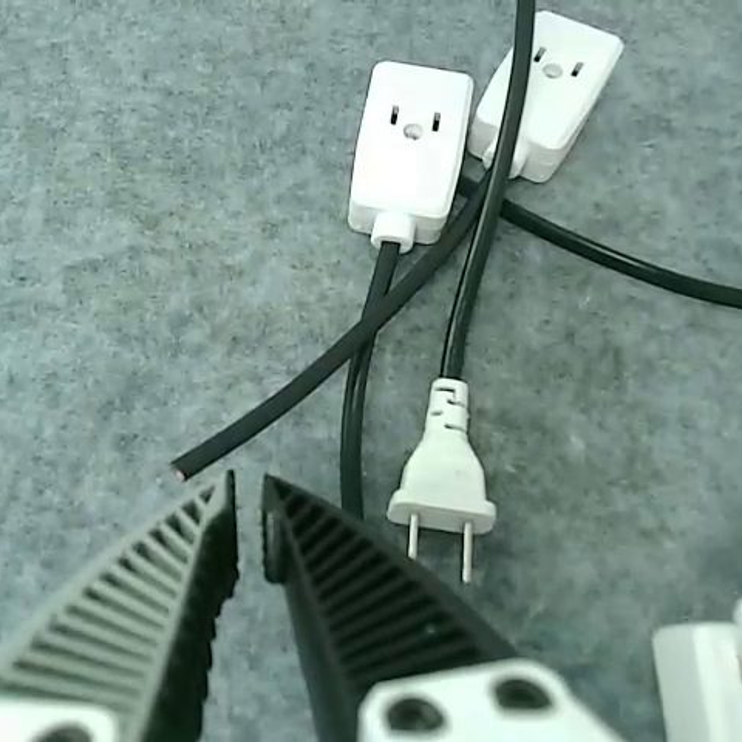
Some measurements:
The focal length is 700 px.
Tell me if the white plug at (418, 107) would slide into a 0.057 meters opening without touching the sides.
yes

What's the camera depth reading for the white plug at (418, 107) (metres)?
0.171

